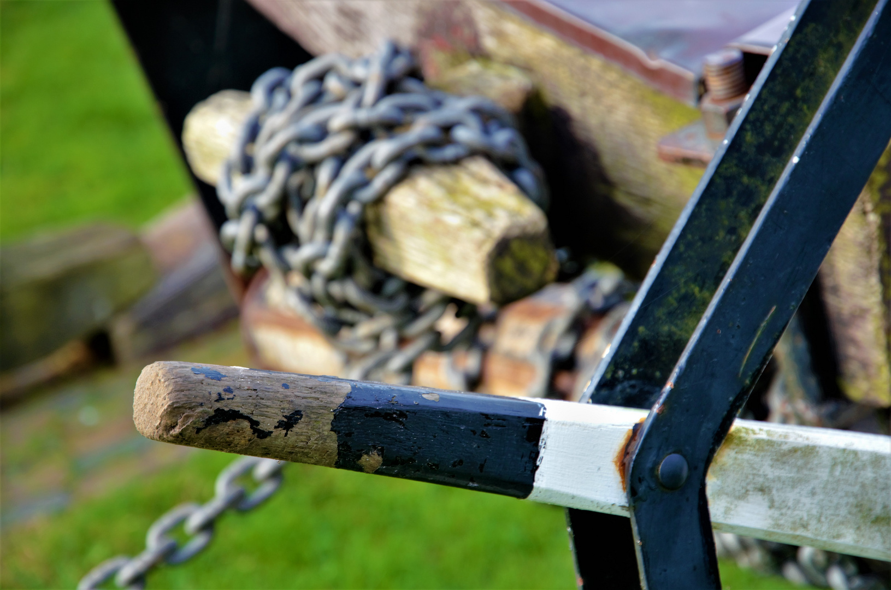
Q: How much is the width of the wooden log at x=426, y=217? Answer in cm. Reply in plain English.
A: Something like 11.4 centimeters.
